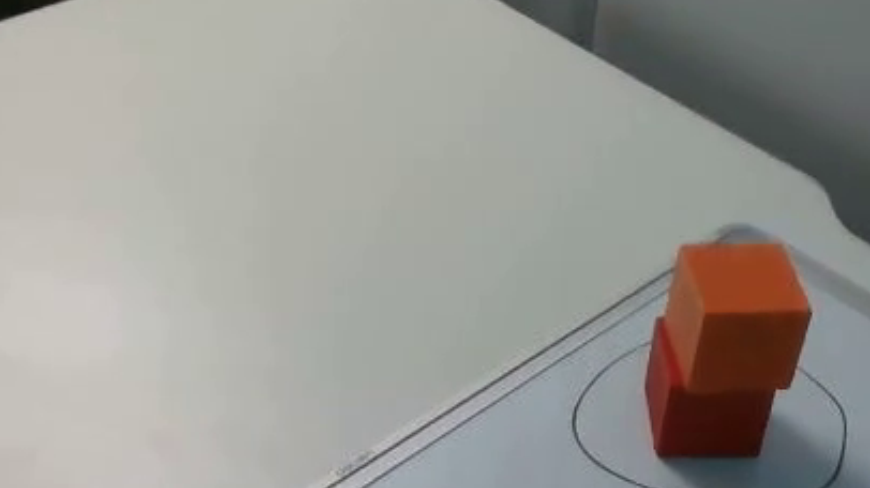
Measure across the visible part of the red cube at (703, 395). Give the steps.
Actual span: about 6.2 cm
Edge pixels: (645, 384), (769, 409)
Span in pixels = sqrt((769 - 645)^2 + (409 - 384)^2) = 126 px
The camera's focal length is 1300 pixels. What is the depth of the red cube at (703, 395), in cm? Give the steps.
Depth = focal length * actual span / span in pixels = 1300 * 6.2 / 126 = 64.0 cm
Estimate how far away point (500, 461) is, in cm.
62.5
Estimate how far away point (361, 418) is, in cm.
64.6
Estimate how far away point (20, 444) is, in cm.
62.0
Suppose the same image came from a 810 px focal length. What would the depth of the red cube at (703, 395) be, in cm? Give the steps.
Depth = focal length * actual span / span in pixels = 810 * 6.2 / 126 = 39.9 cm
